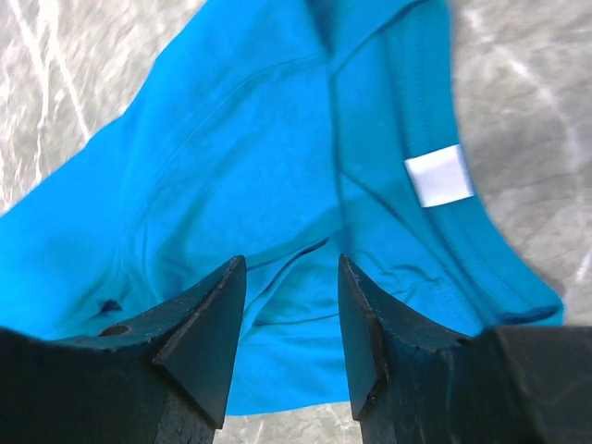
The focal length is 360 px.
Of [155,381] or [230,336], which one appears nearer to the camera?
[155,381]

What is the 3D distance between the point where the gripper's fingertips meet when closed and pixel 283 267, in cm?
6.1

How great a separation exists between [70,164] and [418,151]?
0.748ft

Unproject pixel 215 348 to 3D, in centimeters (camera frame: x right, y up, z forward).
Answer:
(-2.5, -3.5, 10.0)

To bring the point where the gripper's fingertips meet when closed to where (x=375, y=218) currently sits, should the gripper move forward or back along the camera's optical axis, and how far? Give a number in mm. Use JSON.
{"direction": "forward", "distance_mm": 41}

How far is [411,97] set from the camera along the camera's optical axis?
0.17m

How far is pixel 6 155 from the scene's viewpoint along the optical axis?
0.890 ft

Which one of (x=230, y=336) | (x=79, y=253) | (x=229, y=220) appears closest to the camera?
(x=230, y=336)

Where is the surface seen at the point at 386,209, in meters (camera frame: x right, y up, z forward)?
(0.042, 0.006, 0.187)

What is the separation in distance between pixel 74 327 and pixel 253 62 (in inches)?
10.51

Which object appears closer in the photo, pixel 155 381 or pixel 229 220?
pixel 155 381

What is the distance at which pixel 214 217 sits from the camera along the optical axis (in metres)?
0.22

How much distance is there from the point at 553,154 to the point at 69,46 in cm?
27.6

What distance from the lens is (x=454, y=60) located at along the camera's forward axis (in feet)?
0.53

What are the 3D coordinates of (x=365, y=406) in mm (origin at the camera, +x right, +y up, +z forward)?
(14, -42, 81)

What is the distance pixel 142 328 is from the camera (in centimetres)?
7.7

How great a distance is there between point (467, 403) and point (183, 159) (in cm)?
19.3

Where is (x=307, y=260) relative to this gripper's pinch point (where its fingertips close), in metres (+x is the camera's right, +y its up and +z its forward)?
(0.007, -0.004, 0.055)

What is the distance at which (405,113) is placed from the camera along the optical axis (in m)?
0.17

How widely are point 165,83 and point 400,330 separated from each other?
16.5 centimetres

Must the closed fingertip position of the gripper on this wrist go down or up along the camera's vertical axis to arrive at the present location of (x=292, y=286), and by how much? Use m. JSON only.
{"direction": "down", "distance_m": 0.020}

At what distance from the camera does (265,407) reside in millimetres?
256

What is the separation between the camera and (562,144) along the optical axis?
0.16 meters

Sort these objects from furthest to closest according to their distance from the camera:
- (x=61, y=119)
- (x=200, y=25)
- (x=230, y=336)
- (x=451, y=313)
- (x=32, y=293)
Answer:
(x=32, y=293) → (x=61, y=119) → (x=451, y=313) → (x=200, y=25) → (x=230, y=336)

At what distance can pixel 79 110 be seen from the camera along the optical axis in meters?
0.24

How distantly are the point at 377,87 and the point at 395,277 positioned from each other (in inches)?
3.83

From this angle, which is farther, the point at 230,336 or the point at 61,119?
the point at 61,119
